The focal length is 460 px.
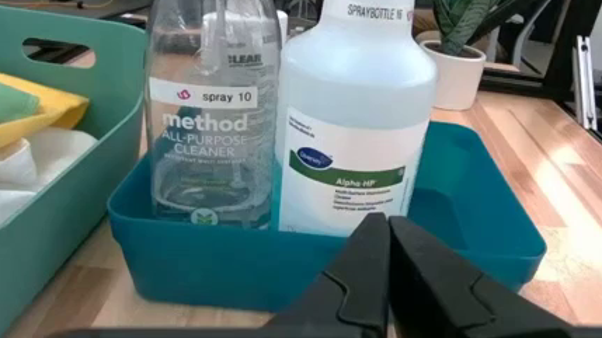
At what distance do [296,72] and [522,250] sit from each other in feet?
0.588

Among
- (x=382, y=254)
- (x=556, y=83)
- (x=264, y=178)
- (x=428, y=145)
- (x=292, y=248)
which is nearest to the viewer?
(x=382, y=254)

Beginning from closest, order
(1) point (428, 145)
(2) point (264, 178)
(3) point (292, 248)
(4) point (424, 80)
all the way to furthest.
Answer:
(4) point (424, 80) < (3) point (292, 248) < (2) point (264, 178) < (1) point (428, 145)

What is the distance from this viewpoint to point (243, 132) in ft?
0.853

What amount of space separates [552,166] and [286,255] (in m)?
0.389

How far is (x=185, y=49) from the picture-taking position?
0.236 meters

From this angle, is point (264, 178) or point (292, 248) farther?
point (264, 178)

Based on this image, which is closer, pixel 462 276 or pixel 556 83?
pixel 462 276

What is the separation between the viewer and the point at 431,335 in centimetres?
6.8

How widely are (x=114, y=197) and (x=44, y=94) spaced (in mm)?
169

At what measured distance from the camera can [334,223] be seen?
9.91 inches

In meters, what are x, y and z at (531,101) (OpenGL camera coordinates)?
(0.369, 0.108, -0.691)

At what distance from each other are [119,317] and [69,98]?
0.197 metres

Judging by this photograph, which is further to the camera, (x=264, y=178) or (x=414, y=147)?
(x=264, y=178)

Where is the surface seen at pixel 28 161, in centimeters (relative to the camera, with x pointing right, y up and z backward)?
(-17.2, 0.5, -30.8)

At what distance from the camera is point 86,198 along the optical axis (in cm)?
31.2

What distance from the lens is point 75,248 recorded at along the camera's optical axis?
1.052 ft

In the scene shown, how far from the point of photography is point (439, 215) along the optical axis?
1.294 feet

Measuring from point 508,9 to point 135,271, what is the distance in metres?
0.594

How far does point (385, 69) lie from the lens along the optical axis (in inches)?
8.38

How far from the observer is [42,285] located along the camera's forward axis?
11.40 inches

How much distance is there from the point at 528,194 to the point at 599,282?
12.5 centimetres

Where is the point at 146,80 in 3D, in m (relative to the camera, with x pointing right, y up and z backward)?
(-0.083, 0.048, -0.255)
